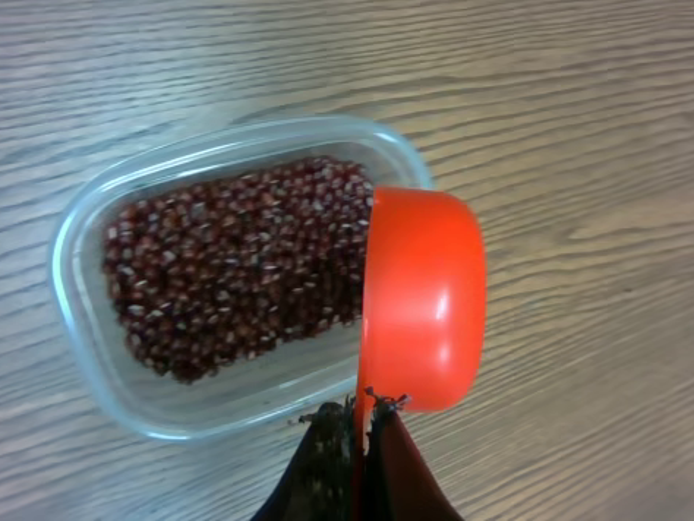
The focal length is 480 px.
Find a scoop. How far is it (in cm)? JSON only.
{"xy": [420, 300], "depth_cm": 10.8}
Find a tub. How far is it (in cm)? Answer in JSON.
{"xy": [79, 338], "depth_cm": 17.2}
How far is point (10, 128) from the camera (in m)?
0.22
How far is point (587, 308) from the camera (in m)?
0.35
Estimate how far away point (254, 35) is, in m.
0.25
